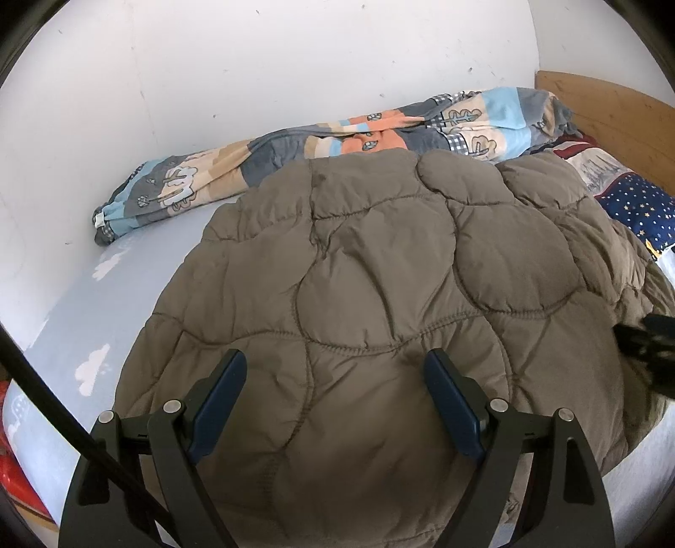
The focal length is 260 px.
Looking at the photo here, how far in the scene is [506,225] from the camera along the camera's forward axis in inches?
5.35

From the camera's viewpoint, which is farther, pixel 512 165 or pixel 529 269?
pixel 512 165

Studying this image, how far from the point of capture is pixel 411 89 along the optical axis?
854mm

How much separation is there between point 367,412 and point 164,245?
60.2 cm

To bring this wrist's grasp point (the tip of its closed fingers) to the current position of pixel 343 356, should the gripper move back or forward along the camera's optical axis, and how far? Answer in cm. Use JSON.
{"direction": "back", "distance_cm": 1.9}

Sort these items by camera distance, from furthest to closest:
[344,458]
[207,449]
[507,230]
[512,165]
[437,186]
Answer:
[512,165] → [437,186] → [507,230] → [344,458] → [207,449]

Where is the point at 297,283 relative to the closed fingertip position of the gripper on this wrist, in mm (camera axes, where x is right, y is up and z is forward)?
(-21, 34, 14)

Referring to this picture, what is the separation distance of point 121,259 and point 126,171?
0.67 m

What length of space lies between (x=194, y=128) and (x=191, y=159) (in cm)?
36.2

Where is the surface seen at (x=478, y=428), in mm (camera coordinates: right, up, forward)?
(43, -44, 60)

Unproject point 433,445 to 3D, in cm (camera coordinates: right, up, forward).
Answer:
(3.7, -6.3, 8.1)

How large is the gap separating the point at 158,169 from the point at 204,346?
2.984 feet

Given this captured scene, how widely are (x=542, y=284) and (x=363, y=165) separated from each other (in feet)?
0.53

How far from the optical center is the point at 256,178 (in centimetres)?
64.3

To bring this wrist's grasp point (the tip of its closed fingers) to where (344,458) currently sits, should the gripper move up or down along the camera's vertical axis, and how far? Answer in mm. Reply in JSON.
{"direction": "down", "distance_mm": 35}

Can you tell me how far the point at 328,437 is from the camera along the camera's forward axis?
92 millimetres

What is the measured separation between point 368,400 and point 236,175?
68.7cm

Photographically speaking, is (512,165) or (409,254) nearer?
(409,254)

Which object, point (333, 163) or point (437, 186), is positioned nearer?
point (437, 186)

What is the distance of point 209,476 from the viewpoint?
8.5 cm

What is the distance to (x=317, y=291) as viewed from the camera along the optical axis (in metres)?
0.14

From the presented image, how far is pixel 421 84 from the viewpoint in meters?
0.83

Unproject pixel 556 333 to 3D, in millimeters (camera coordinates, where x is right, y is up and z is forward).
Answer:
(107, -25, 91)

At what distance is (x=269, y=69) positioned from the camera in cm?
78.8

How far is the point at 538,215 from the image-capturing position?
145 millimetres

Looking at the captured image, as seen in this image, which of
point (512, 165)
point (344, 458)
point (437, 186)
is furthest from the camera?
point (512, 165)

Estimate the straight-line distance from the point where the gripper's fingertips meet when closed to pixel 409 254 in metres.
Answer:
0.06
